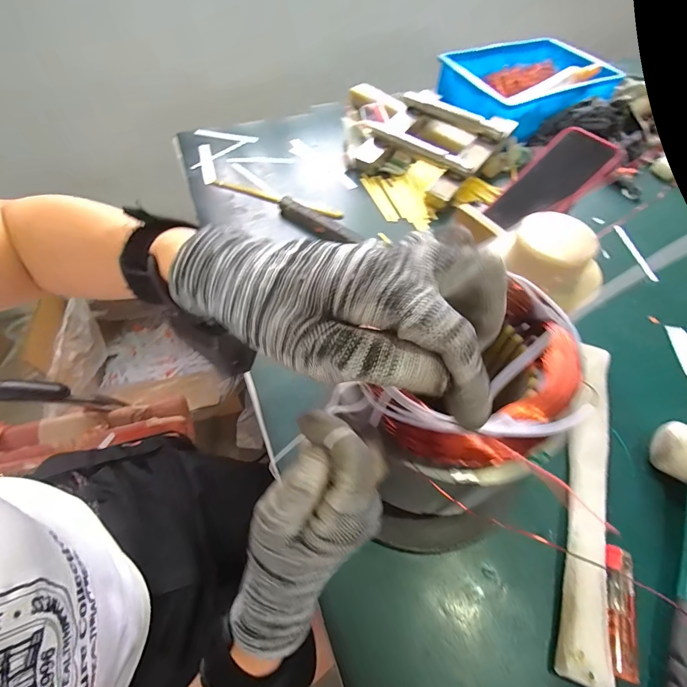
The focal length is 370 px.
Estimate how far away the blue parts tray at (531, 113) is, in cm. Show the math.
Opposite edges: (437, 90), (624, 75)
Physical span ≈ 35.2 cm
Apparent span = √((624 − 437)² + (90 − 75)²) = 188 px
Depth = focal length × physical span ÷ apparent span = 370 × 35.2 ÷ 188 = 69.3 cm
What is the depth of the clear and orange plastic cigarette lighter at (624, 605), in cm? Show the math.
Opposite edges: (618, 547), (625, 682)
Physical span ≈ 10.5 cm
Apparent span = √((625 − 618)² + (682 − 547)²) = 135 px
Depth = focal length × physical span ÷ apparent span = 370 × 10.5 ÷ 135 = 28.8 cm
